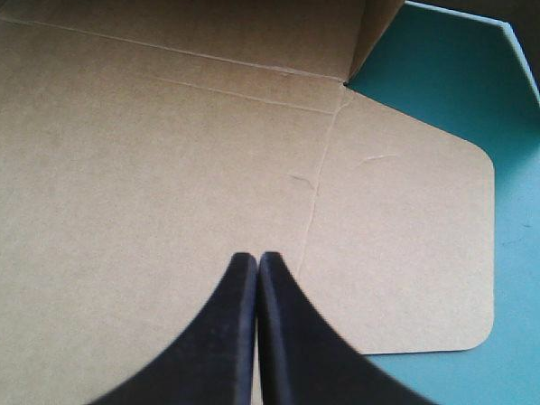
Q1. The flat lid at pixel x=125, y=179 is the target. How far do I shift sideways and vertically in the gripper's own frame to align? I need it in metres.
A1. Left: 0.077 metres, down: 0.029 metres.

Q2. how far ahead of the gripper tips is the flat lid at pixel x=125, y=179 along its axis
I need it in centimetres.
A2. Roughly 14.7 centimetres.

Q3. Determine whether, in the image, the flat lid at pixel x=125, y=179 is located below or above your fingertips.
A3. Above.

